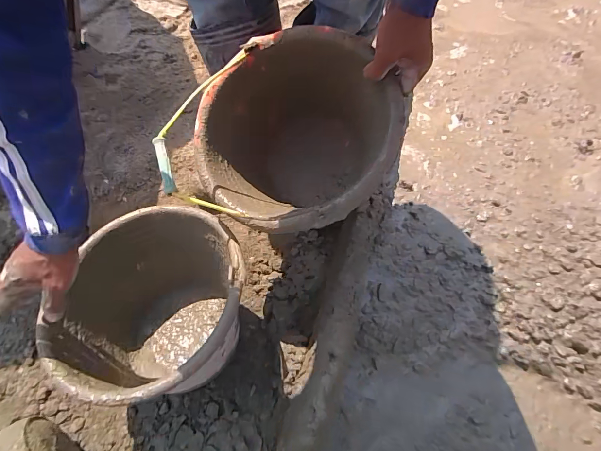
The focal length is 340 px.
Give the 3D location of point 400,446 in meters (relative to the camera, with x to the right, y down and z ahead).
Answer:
(0.188, 0.424, 0.669)

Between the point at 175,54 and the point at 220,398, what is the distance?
1047 mm

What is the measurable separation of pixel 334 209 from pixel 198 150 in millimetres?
224

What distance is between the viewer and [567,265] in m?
0.80

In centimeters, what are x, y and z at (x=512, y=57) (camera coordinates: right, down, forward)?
(62.6, -50.2, 106.6)

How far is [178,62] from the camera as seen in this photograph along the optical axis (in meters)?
1.08

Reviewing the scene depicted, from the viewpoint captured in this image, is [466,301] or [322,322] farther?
[466,301]

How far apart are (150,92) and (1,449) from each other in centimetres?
89.6

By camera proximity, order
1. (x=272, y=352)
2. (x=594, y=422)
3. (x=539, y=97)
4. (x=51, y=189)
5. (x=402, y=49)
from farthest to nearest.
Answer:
(x=539, y=97)
(x=594, y=422)
(x=272, y=352)
(x=402, y=49)
(x=51, y=189)

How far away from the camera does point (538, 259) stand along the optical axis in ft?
2.62

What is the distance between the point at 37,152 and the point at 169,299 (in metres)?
0.41

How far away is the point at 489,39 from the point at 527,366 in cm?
96.6

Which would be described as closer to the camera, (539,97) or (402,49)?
(402,49)

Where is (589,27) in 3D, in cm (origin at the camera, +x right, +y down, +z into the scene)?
(92.1, -63.7, 117.1)

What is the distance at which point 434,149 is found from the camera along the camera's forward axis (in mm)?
910

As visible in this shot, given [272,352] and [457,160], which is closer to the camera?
[272,352]

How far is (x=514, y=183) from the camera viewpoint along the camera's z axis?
2.819ft

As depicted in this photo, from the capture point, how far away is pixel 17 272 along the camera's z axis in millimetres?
350

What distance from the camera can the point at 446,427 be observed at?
68.7 cm

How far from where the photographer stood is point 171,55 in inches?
43.19

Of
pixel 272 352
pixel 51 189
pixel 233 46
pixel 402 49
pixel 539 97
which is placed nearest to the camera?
pixel 51 189

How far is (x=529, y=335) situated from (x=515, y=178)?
36.4 centimetres

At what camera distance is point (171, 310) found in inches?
26.60
